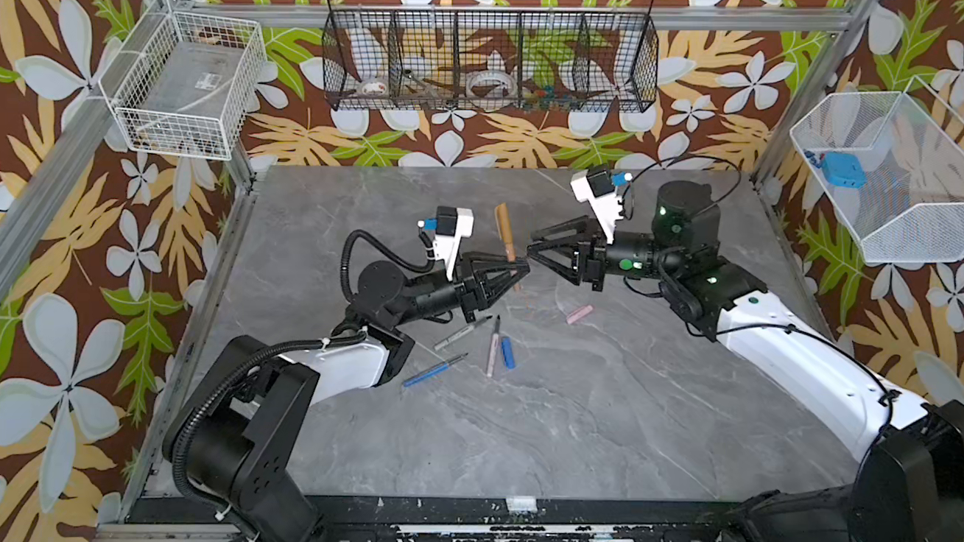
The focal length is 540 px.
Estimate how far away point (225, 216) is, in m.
1.199
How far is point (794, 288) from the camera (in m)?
1.097
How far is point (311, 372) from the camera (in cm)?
49.7
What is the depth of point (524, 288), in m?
1.047
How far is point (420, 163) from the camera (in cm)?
123.8
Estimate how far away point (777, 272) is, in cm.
106.8
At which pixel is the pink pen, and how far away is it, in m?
(493, 363), 0.940 m
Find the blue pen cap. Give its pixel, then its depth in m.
(507, 345), 0.963 m
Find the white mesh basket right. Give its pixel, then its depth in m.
(912, 207), 0.675 m
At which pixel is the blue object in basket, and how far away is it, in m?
(844, 170), 0.871 m
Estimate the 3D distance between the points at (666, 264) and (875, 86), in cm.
58.7
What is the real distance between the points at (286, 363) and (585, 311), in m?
0.622
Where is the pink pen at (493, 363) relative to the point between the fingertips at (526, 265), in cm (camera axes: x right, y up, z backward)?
-3.9, -18.4, -20.2
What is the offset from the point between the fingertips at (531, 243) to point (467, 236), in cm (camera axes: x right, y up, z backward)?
-8.5, 0.9, 2.5
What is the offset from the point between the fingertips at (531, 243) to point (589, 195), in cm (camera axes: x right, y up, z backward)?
6.3, 5.9, 6.8
